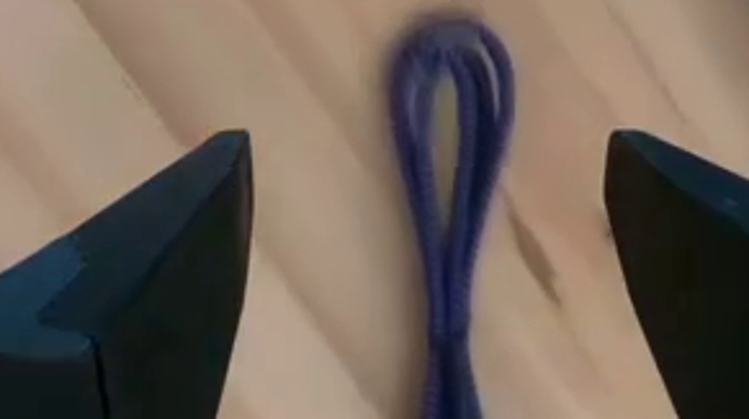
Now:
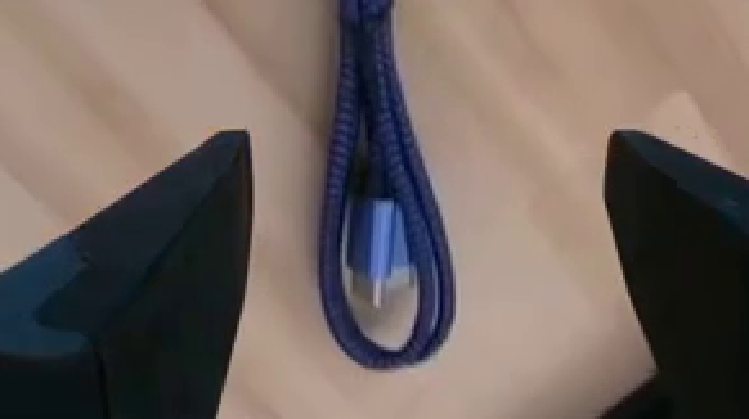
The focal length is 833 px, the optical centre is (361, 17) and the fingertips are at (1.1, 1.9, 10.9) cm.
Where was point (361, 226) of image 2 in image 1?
out of view
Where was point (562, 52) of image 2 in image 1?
[611, 363]
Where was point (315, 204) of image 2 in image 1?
out of view
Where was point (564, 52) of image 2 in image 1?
[613, 363]
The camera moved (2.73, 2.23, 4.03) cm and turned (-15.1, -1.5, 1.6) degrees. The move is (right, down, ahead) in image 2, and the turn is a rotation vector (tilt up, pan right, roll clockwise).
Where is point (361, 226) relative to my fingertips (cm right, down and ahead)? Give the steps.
Same point in image 1: out of view, so can't triangulate
Depth ≈ 19.2 cm
Right of the camera = (x − centre x) × depth / focal length = (361 − 361) × 19.2 / 833 = 0.0 cm
Down from the camera = (y − centre y) × depth / focal length = (226 − 17) × 19.2 / 833 = 4.8 cm
Offset = (right, down, depth) − fingertips = (0.0, 4.8, 19.2) − (1.1, 1.9, 10.9) = (-1.1, 2.9, 8.3) cm
Would closing now pinch that exact spot? no
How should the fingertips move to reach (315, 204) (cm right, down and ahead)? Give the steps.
Same point in image 1: out of view, so can't triangulate
Depth ≈ 19.3 cm
Right of the camera = (x − centre x) × depth / focal length = (315 − 361) × 19.3 / 833 = -1.1 cm
Down from the camera = (y − centre y) × depth / focal length = (204 − 17) × 19.3 / 833 = 4.3 cm
Offset = (right, down, depth) − fingertips = (-1.1, 4.3, 19.3) − (1.1, 1.9, 10.9) = (-2.2, 2.4, 8.4) cm
Would closing now pinch that exact spot? no
